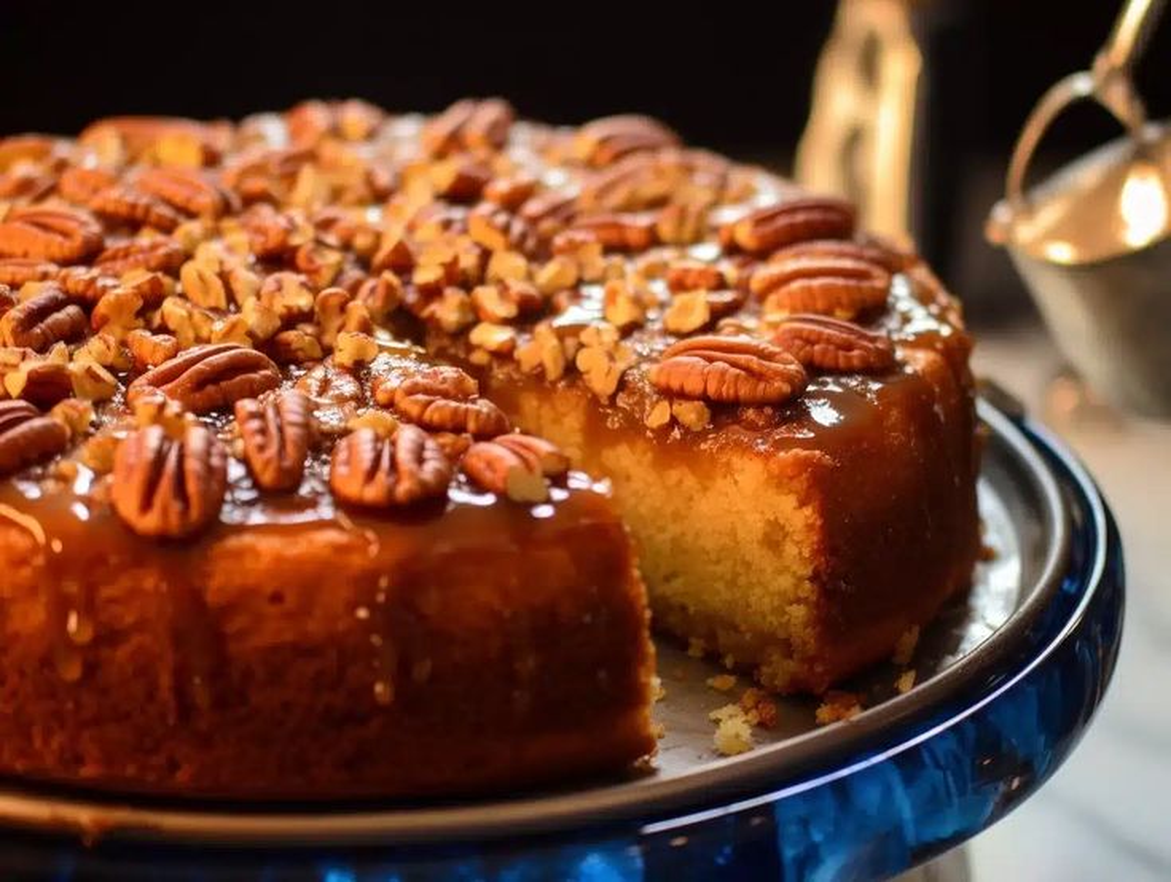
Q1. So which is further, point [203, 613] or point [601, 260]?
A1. Point [601, 260].

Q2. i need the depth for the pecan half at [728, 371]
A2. 18.8 inches.

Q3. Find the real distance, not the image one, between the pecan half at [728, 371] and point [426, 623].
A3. 3.7 inches.

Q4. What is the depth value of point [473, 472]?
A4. 17.1 inches.

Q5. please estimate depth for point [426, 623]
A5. 16.5 inches.

